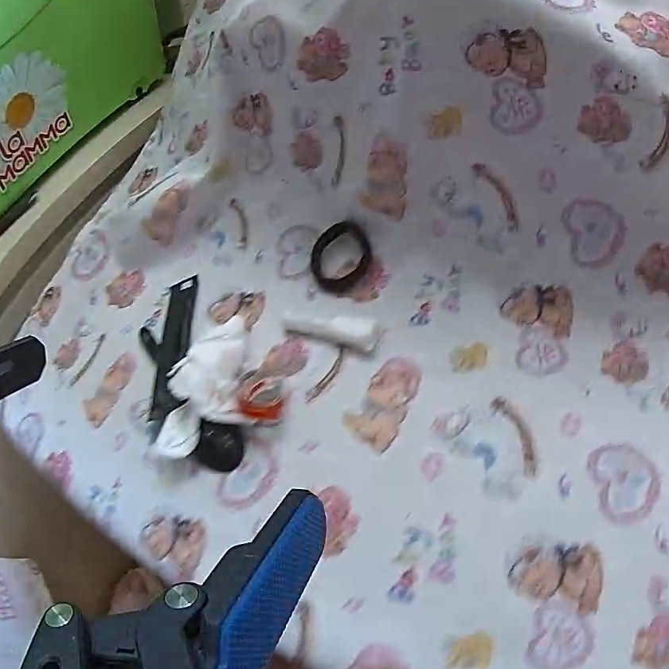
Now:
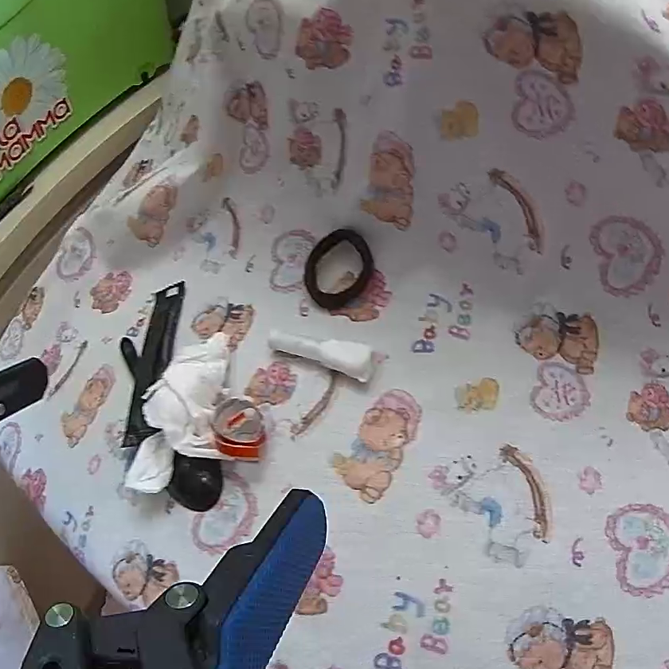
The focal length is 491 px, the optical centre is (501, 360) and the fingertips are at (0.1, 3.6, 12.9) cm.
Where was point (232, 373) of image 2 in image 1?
[250, 350]
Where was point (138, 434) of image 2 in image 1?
[164, 408]
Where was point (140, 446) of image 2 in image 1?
[166, 418]
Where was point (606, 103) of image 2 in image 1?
[569, 103]
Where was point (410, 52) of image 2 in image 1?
[401, 65]
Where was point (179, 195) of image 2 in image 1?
[190, 197]
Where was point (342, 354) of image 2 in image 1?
[348, 329]
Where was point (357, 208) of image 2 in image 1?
[356, 202]
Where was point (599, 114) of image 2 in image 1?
[563, 112]
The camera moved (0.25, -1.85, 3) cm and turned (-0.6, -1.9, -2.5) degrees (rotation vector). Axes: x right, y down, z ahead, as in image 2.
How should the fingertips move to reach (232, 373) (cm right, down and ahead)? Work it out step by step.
Same point in image 1: (250, 350)
Lens distortion: large, but it mostly cancels out here
Without the rotation = (250, 350) rotated by (0.6, 1.9, 2.5) degrees = (271, 335)
Shift in x = 271 − 232 = 39 px
Pixels from centre = 271 − 501 = -230 px
Depth = (focal length × move right − pixels from centre × move ahead) / shift = (491 × 0.25 − (-230) × 3) / 39 = (122.75 − (-690)) / 39 = 812.75 / 39 = 20.8 cm
Right of the camera ≈ -12.8 cm
Down from the camera ≈ 0.6 cm
Offset = (right, down, depth) − fingertips = (-12.8, 0.6, 20.8) − (0.1, 3.6, 12.9) = (-12.9, -3.0, 7.9) cm
Would the fingertips close on that exact spot? no
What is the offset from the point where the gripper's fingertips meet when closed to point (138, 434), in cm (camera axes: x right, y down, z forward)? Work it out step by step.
Same point in image 1: (164, 408)
Lens distortion: too large to triangulate
Estimated depth ≈ 17.2 cm
Right of the camera ≈ -16.1 cm
Down from the camera ≈ 3.3 cm
Offset = (right, down, depth) − fingertips = (-16.1, 3.3, 17.2) − (0.1, 3.6, 12.9) = (-16.2, -0.3, 4.3) cm
Would the fingertips close on that exact spot? no
